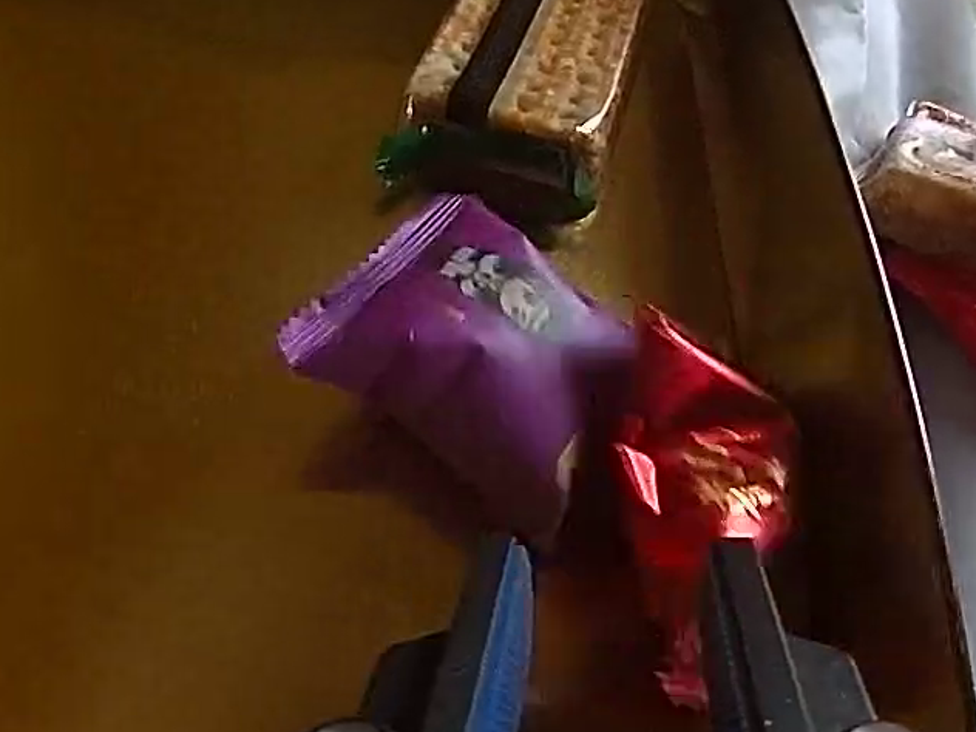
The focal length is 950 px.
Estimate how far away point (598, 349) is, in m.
0.168
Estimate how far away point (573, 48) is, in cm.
22.7
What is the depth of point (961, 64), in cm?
34.7
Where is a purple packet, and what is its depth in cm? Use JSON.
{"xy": [459, 362], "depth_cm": 15.7}
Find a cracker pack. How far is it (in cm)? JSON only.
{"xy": [536, 45], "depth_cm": 22.5}
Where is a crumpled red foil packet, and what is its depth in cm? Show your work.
Position in the image: (706, 470)
Endpoints: (622, 505), (791, 512)
Size in the image = sqrt((791 - 622)^2 + (512 - 505)^2) = 169 px
Real size ≈ 3.0 cm
Depth = focal length * real size / size in the image = 950 * 3.0 / 169 = 16.9 cm
